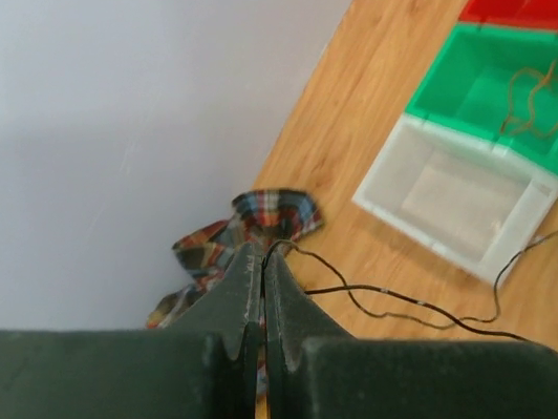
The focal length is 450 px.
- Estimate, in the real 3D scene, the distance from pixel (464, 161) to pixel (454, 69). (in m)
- 0.110 m
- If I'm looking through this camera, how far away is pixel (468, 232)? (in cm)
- 51.9 cm
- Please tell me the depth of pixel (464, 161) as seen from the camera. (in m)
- 0.544 m
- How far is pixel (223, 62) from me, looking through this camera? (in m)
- 0.719 m
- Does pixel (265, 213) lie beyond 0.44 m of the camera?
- yes
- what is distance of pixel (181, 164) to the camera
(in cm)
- 74.6 cm
